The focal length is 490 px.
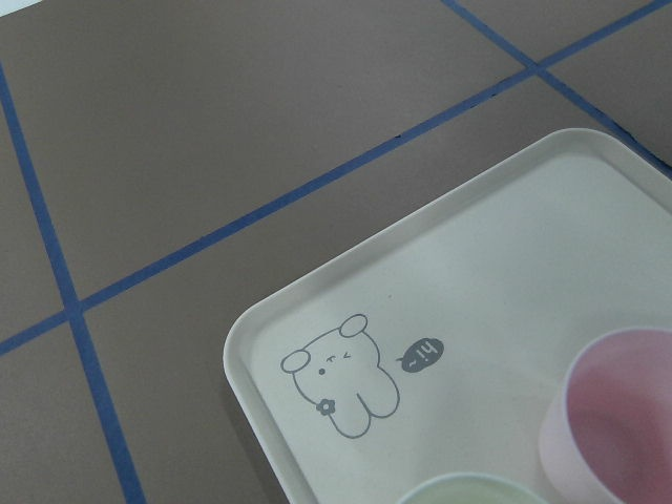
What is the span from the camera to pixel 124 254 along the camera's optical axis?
0.346m

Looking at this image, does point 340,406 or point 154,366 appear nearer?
point 340,406

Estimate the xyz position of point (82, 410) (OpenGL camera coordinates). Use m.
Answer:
(-0.152, -0.093, -0.292)

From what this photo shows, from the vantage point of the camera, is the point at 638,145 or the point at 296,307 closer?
the point at 296,307

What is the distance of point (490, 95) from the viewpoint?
0.390 metres

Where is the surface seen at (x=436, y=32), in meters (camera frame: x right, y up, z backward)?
(0.089, 0.199, -0.436)

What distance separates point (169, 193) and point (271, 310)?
13.4cm

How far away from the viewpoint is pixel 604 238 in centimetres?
31.5

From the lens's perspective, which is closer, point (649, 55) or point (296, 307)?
point (296, 307)

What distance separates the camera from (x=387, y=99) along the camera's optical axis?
0.399 m

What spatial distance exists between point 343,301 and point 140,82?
0.290 meters

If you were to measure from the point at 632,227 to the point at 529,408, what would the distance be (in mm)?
143

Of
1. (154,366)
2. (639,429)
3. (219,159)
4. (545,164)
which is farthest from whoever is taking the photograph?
(219,159)

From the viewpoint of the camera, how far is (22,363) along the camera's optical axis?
311 mm

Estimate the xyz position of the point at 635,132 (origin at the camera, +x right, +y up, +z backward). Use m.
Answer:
(0.219, 0.090, -0.357)

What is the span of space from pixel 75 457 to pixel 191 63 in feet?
1.104

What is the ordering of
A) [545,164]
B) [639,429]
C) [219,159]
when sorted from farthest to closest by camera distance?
[219,159] → [545,164] → [639,429]

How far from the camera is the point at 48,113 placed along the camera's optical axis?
0.430 metres

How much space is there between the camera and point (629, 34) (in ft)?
1.346

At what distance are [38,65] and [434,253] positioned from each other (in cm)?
42.2

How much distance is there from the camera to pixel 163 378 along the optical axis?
297 millimetres

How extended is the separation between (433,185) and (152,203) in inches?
8.22

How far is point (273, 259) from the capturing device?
13.10 inches
